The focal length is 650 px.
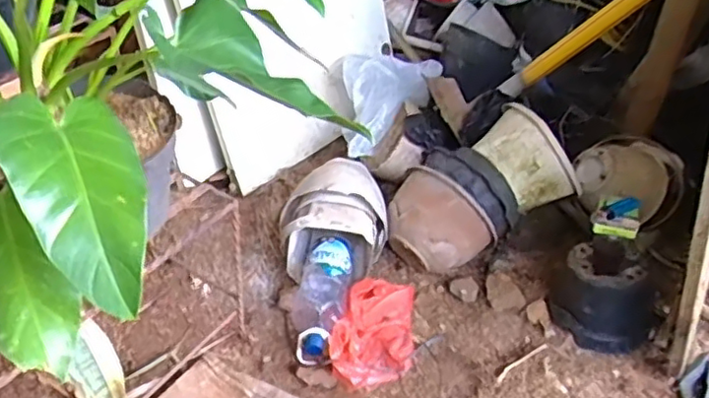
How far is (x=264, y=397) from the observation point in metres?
1.009

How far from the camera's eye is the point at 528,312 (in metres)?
1.146

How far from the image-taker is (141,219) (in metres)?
0.471

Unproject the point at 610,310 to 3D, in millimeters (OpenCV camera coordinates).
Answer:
(423, 185, 1073)

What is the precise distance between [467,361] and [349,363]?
0.201m

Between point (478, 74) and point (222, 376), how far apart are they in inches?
36.25

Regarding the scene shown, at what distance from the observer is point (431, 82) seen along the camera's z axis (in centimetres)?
140.5

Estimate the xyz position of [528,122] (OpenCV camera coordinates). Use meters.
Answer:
(0.319, -0.140, 1.191)

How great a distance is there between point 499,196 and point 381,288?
0.885ft

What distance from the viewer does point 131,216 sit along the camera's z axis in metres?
0.470

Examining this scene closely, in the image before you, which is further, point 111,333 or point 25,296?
point 111,333

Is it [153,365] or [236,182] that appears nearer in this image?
[153,365]

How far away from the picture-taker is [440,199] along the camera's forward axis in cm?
113.5

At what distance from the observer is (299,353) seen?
108.2 centimetres

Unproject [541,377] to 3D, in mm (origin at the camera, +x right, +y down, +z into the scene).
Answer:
(302, 289, 1050)

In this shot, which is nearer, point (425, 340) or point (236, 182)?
point (425, 340)

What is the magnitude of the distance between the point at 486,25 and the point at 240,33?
4.243 feet

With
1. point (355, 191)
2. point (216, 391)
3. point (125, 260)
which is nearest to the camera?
point (125, 260)

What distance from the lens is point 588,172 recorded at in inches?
49.90

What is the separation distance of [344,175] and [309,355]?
0.325 m

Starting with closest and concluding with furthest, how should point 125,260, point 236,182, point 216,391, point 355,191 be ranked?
point 125,260, point 216,391, point 355,191, point 236,182

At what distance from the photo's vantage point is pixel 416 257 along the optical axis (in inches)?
47.93

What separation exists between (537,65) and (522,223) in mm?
352
